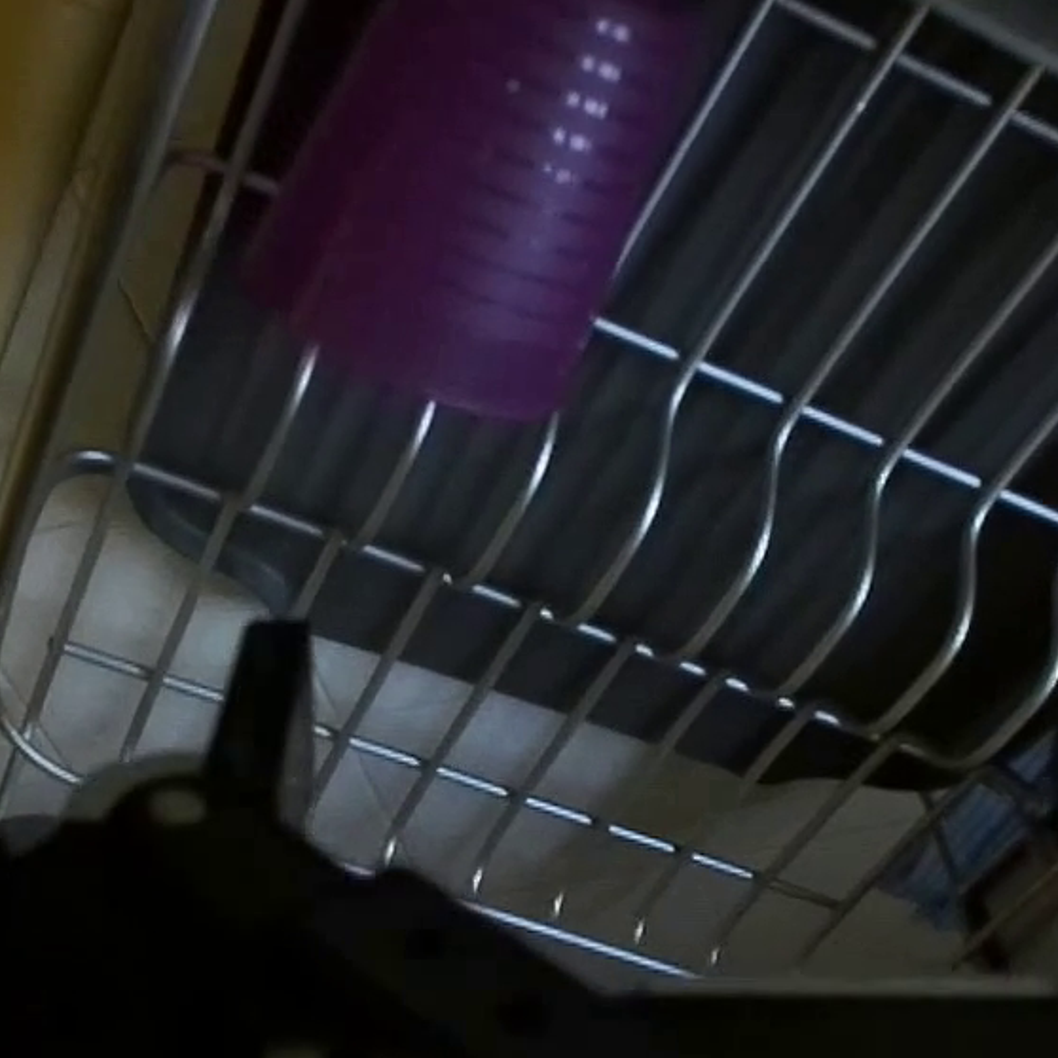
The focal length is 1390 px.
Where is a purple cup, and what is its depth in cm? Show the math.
Pixel: (480, 171)
Opposite edges: (332, 87), (637, 223)
Size in the image = √((637 - 332)² + (223 - 87)²) = 334 px
Real size ≈ 7.4 cm
Depth = focal length · real size / size in the image = 1390 · 7.4 / 334 = 30.8 cm
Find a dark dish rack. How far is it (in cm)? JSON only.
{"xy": [878, 444], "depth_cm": 36.7}
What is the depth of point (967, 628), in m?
0.399
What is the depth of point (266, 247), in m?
0.326
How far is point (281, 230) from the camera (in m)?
0.320
